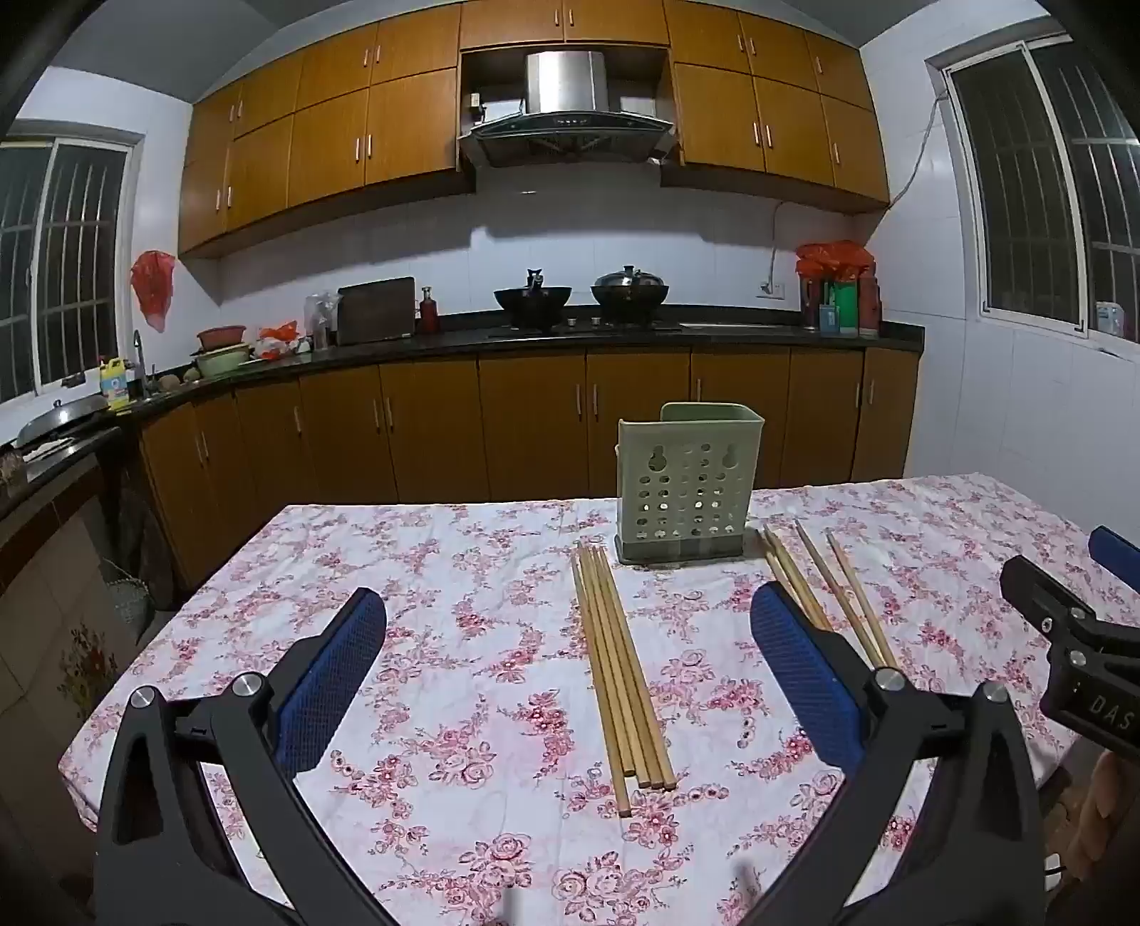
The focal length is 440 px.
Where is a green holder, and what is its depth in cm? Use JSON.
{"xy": [688, 485], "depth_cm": 39.2}
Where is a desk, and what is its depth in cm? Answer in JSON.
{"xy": [442, 642], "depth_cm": 31.8}
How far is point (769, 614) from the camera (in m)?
0.10
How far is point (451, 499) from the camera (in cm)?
168.2
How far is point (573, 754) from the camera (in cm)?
22.0
